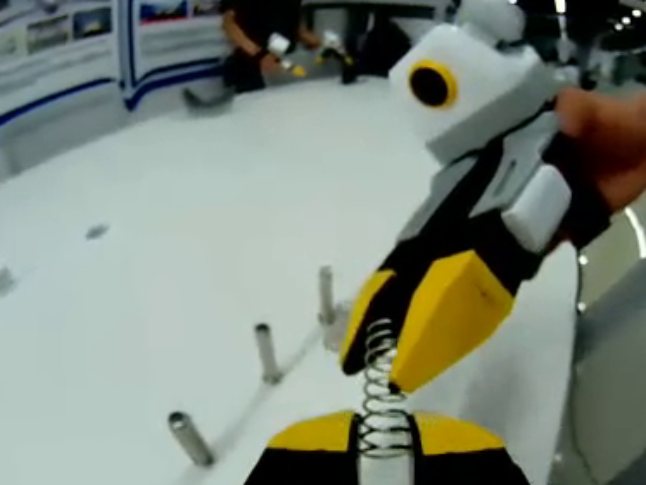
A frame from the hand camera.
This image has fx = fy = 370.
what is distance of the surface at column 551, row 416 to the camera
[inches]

~8.8 in

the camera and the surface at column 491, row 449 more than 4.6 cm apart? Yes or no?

yes

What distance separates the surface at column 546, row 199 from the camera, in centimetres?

~11.8 cm

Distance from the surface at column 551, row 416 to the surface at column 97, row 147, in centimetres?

~108.6 cm

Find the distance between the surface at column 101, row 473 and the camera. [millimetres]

~192 mm

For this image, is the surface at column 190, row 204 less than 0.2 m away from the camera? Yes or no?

no

